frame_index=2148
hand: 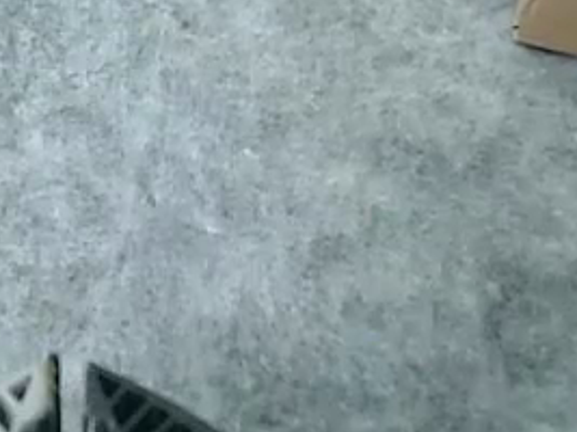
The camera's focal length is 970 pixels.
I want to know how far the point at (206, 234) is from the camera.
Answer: About 191 mm.
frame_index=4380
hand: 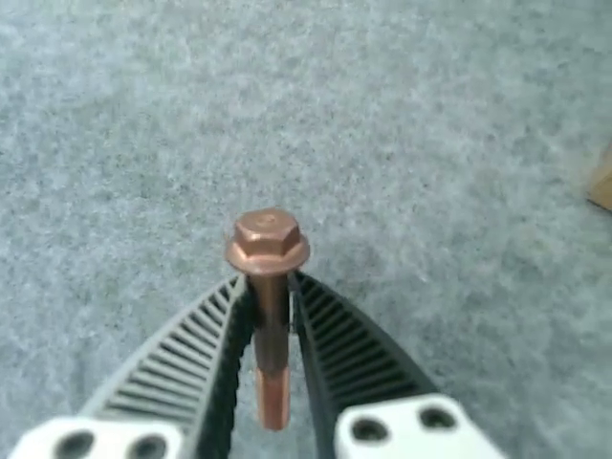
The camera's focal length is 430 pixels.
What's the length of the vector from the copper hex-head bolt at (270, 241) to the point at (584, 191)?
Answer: About 162 mm.
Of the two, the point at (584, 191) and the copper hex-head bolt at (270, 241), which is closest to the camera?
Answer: The copper hex-head bolt at (270, 241).
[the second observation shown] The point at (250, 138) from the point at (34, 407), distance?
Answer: About 146 mm.
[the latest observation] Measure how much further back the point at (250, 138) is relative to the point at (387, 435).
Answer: About 142 mm.
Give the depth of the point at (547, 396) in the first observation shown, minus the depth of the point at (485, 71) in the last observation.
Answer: -41 mm.
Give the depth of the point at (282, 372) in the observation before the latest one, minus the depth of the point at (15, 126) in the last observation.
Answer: -41 mm.
